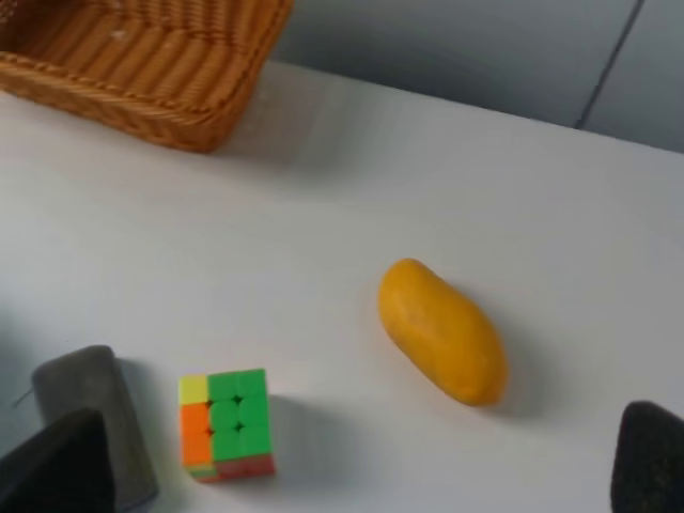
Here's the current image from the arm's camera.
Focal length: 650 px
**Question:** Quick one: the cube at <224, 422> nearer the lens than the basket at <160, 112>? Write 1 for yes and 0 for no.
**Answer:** 1

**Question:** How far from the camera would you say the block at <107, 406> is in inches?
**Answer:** 16.9 inches.

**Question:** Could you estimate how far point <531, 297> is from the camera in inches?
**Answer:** 20.4 inches.

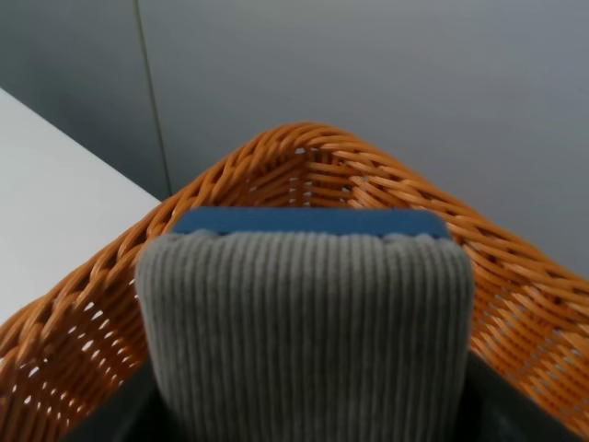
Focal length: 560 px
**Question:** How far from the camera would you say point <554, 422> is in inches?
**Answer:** 3.7 inches.

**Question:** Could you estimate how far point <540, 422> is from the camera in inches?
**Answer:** 3.8 inches.

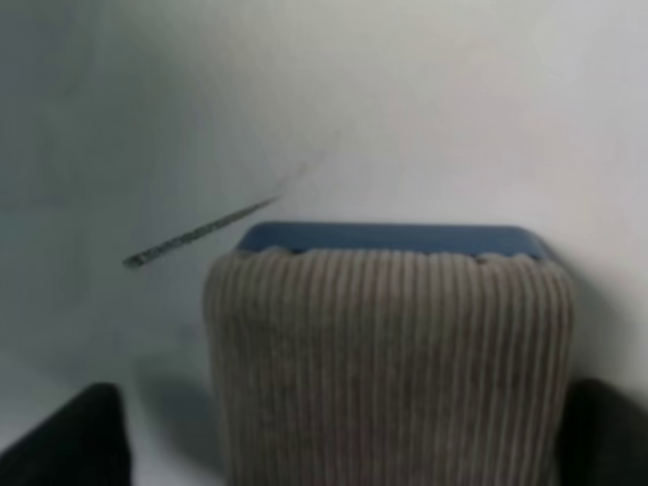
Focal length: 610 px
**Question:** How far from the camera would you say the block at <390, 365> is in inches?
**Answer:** 3.8 inches.

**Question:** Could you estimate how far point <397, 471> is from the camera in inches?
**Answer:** 4.1 inches.

